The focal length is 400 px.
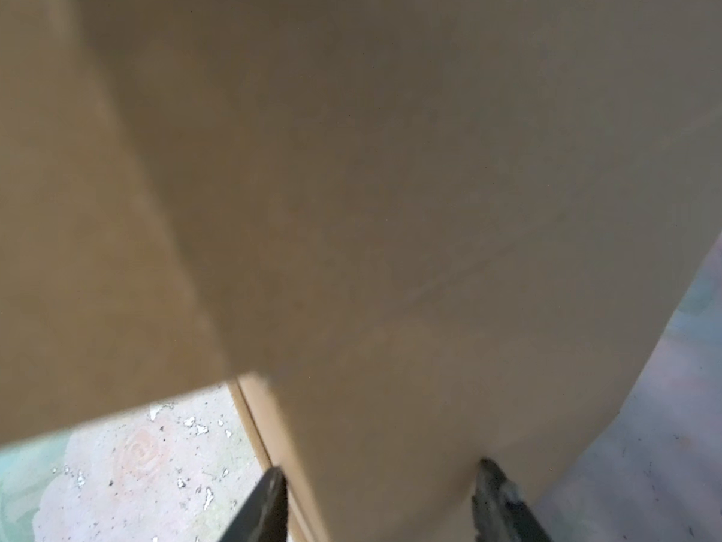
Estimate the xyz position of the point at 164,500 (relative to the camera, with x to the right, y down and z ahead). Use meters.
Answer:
(-0.120, 0.130, 0.257)

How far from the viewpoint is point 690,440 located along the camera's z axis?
22.5cm

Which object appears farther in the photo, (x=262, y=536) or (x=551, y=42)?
(x=262, y=536)

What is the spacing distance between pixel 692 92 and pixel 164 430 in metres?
0.315

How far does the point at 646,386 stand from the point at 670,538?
0.075 metres

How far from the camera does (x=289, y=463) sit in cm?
7.7

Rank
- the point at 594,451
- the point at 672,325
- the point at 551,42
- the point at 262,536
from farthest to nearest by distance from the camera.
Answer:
the point at 672,325
the point at 594,451
the point at 262,536
the point at 551,42

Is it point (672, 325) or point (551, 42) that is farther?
point (672, 325)

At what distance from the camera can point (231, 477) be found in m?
0.257

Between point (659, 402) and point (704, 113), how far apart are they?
0.218 metres

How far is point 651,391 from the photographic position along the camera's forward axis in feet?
0.796

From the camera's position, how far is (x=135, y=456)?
0.906ft

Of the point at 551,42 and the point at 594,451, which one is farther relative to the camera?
the point at 594,451

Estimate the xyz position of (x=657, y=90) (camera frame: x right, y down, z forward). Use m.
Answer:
(0.051, -0.029, 0.066)

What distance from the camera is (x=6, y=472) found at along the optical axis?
0.286 meters

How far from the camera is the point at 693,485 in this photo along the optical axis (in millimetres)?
213

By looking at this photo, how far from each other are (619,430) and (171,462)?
0.903 ft

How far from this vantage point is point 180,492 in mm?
257

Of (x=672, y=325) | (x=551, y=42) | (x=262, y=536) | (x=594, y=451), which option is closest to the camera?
(x=551, y=42)

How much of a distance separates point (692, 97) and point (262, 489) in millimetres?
111

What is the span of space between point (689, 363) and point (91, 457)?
390mm

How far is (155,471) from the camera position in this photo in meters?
0.268

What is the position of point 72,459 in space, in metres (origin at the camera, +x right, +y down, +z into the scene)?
(-0.194, 0.117, 0.283)
